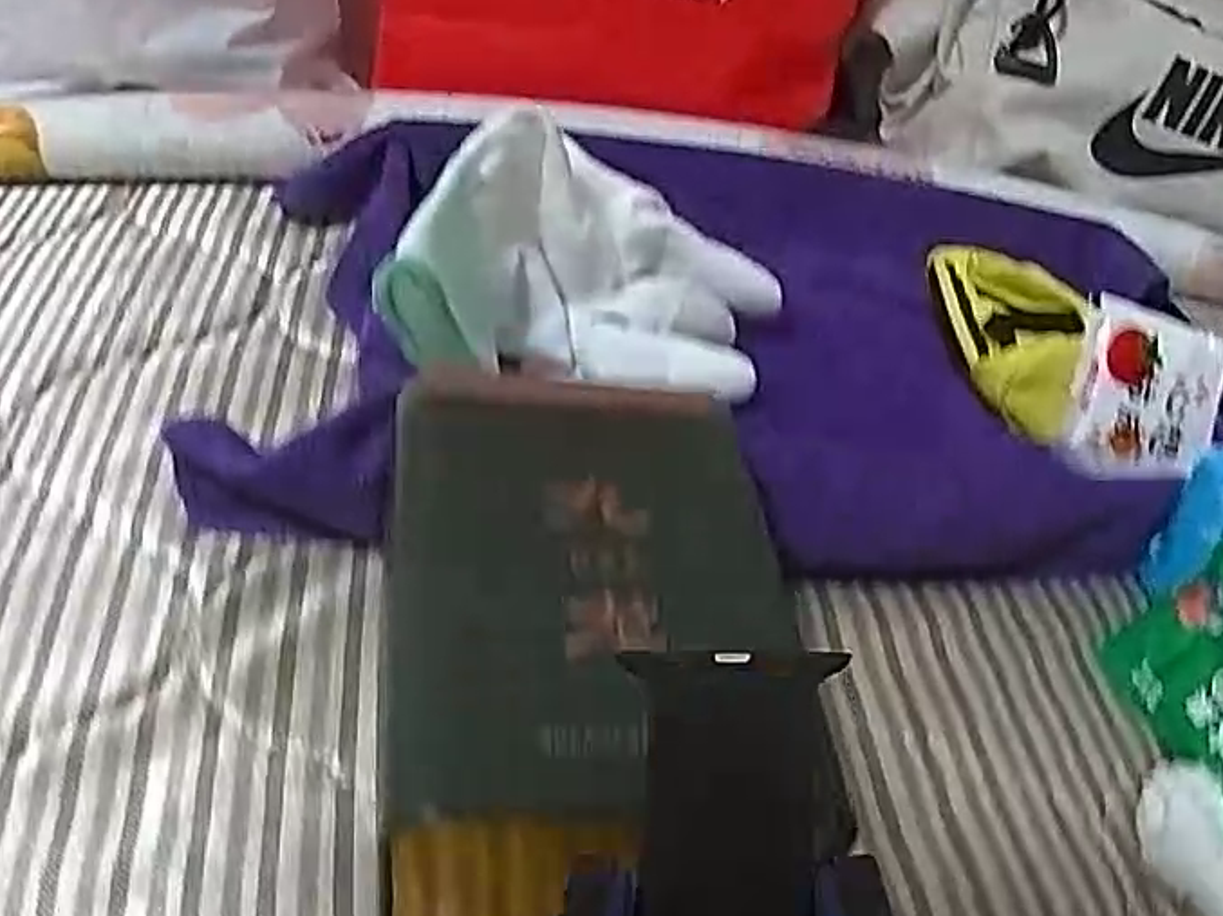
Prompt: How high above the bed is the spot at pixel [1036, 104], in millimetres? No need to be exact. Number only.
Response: 72

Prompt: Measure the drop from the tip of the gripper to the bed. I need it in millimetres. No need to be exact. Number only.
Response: 92

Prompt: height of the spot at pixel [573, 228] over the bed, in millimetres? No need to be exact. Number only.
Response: 51

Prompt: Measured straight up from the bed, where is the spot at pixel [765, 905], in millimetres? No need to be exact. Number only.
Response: 102

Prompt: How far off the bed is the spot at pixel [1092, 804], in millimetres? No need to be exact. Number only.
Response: 0

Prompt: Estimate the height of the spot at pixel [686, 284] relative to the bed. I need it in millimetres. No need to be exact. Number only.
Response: 35

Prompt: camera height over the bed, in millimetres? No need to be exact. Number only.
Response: 206

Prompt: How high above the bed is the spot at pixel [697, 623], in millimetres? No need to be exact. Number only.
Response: 64

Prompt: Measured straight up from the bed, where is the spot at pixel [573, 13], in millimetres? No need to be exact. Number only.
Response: 65

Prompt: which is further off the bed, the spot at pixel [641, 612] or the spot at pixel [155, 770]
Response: spot at pixel [641, 612]

